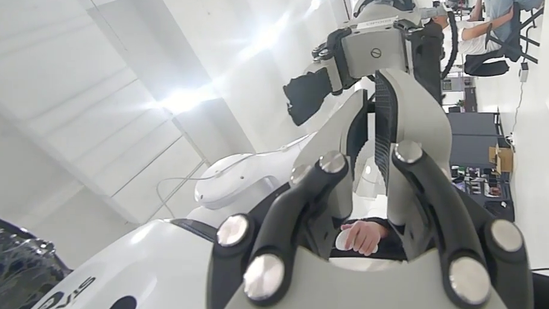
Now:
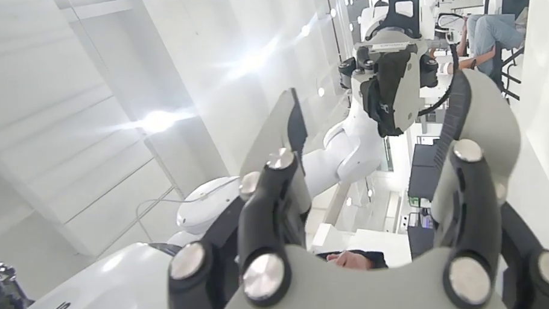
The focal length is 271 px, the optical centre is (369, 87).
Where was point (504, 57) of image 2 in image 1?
[523, 19]
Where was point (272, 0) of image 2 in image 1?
out of view
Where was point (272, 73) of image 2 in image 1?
[285, 49]
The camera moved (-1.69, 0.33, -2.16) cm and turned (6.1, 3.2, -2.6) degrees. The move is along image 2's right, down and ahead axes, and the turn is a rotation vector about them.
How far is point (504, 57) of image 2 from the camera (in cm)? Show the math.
Same point in image 1: (523, 19)
Lens distortion: small
Corrected for the turn = (523, 19) rotated by (-6.1, -3.2, 2.6) degrees = (503, 57)
Parallax in x = 503 - 504 = -1 px, too small to triangulate
Depth by eye ≈ 241.7 cm
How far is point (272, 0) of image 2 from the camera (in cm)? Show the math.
Same point in image 1: out of view, so can't triangulate
Depth by eye ≈ 531.9 cm
